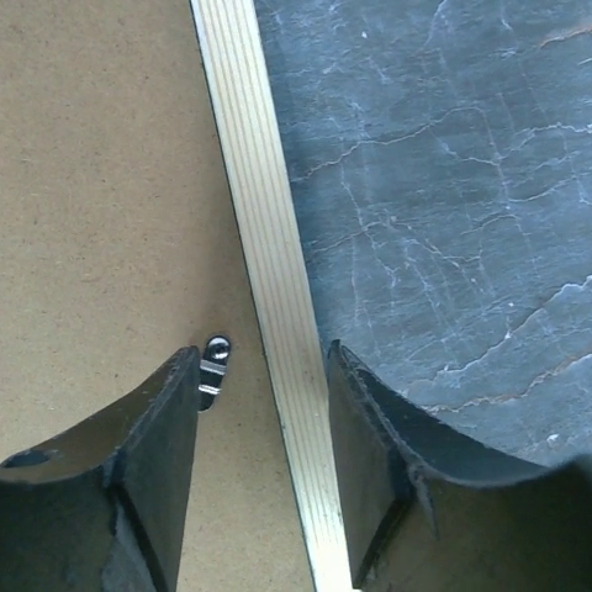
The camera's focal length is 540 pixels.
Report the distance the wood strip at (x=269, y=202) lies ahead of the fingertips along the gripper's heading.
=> Approx. 3 centimeters
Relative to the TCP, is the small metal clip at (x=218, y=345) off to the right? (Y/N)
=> N
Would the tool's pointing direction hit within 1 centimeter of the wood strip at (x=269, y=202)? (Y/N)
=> N
